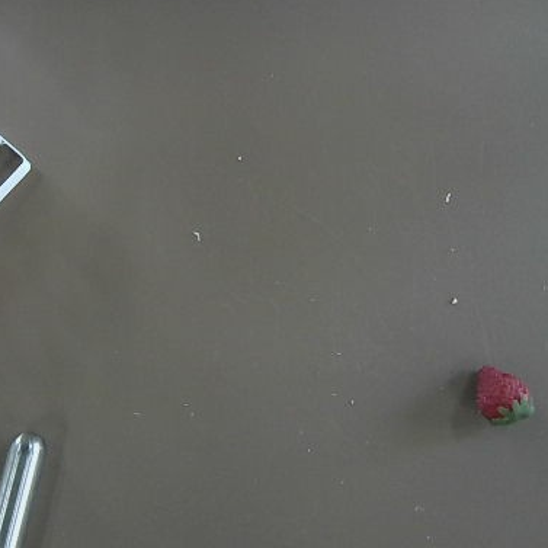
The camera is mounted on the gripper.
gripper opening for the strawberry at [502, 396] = 3.1 centimeters
